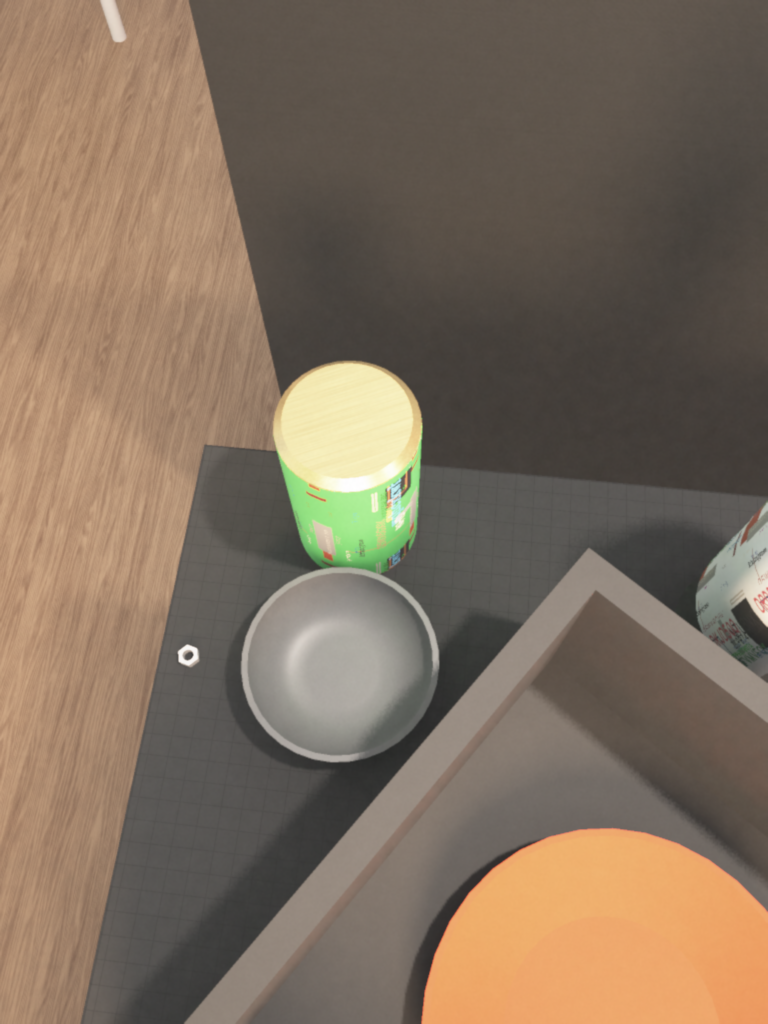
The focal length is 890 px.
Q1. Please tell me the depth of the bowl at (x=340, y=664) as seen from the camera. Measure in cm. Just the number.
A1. 46.8

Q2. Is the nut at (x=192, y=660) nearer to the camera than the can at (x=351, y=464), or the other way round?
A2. can

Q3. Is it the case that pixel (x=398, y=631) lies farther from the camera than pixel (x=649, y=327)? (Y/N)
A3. N

